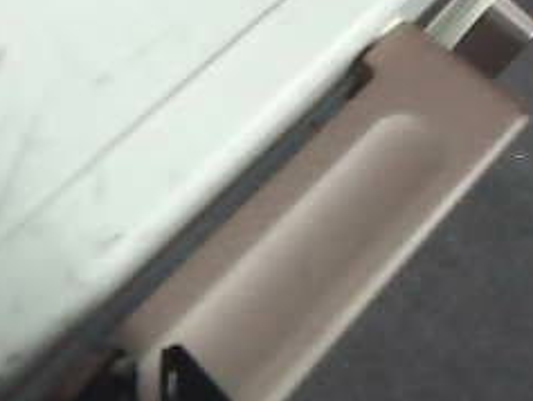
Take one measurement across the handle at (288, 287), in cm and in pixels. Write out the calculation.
Real size ≈ 2.3 cm
Endpoints: (222, 228), (341, 334)
Size in pixels = √((341 − 222)² + (334 − 228)²) = 159 px
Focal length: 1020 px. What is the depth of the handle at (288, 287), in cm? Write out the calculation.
Distance = focal length × real size ÷ size in pixels = 1020 × 2.3 ÷ 159 = 14.8 cm
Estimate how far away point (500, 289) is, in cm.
36.9
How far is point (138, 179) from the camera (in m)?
0.136
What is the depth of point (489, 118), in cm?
16.7
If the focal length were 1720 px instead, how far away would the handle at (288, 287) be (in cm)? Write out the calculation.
Distance = focal length × real size ÷ size in pixels = 1720 × 2.3 ÷ 159 = 24.9 cm
